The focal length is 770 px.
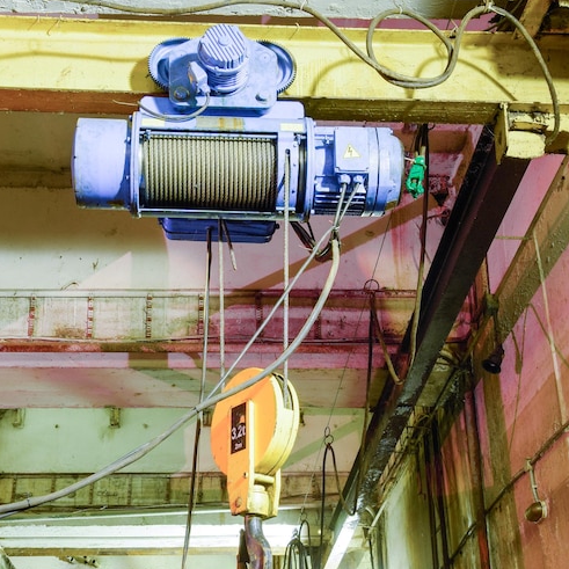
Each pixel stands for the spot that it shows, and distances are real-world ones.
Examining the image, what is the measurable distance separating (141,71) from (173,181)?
535 millimetres

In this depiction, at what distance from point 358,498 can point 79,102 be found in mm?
4112

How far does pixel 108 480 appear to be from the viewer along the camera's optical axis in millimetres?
8512

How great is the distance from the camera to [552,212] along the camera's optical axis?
13.6 ft

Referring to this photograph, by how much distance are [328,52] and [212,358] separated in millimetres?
2550

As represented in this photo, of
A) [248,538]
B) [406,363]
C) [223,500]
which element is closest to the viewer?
[248,538]

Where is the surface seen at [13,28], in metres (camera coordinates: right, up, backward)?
(-1.05, 0.99, -2.98)

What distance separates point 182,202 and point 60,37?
0.86 meters

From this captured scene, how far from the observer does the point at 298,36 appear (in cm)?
304

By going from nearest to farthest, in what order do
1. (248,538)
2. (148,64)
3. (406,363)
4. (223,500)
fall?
(248,538), (148,64), (406,363), (223,500)

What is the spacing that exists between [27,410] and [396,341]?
5064 mm

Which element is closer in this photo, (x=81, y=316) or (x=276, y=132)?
(x=276, y=132)

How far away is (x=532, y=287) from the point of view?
4372 millimetres

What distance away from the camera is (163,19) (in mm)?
3911

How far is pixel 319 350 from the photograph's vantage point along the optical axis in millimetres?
5182

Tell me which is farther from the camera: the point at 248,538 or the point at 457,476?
the point at 457,476

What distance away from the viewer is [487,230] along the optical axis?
3.39m

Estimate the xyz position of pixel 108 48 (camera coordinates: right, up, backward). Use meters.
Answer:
(-0.68, 0.92, -2.99)

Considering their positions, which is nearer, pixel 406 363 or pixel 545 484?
pixel 545 484

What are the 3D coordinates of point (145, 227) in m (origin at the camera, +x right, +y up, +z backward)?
(-0.99, 0.40, -5.49)

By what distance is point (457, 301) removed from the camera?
12.5 feet

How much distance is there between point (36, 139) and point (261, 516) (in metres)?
3.85

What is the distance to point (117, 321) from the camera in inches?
202
